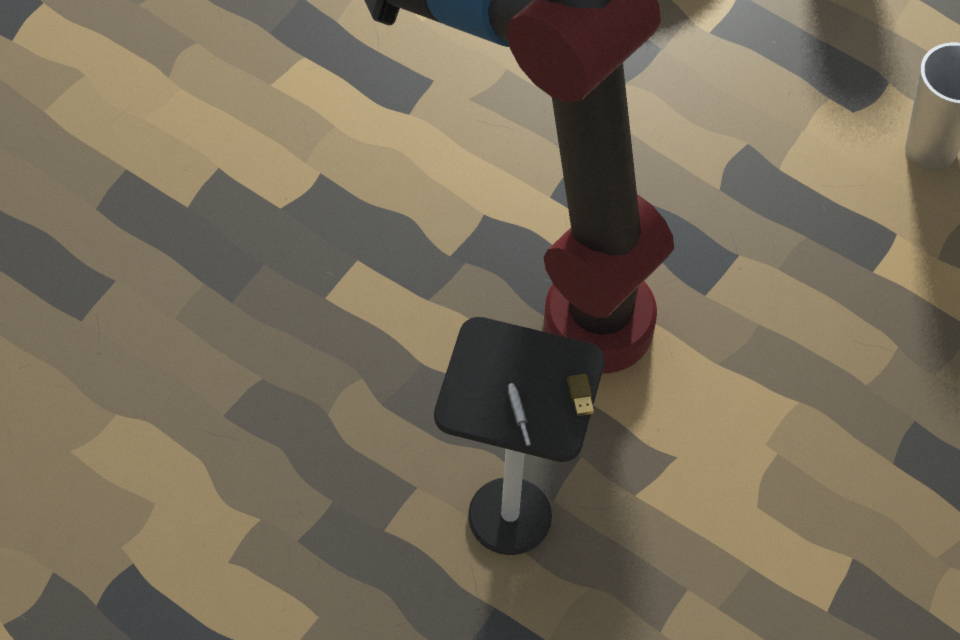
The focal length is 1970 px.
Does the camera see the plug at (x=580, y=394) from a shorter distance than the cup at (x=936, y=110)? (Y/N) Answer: Y
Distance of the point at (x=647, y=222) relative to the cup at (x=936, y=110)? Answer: It's about 0.31 meters.
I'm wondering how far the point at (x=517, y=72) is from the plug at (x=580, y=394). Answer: Roughly 0.52 meters in a straight line.
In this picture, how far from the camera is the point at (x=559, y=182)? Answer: The camera is 1.76 meters from the point at (x=559, y=182).
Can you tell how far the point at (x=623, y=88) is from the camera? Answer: Estimated at 1.43 meters.
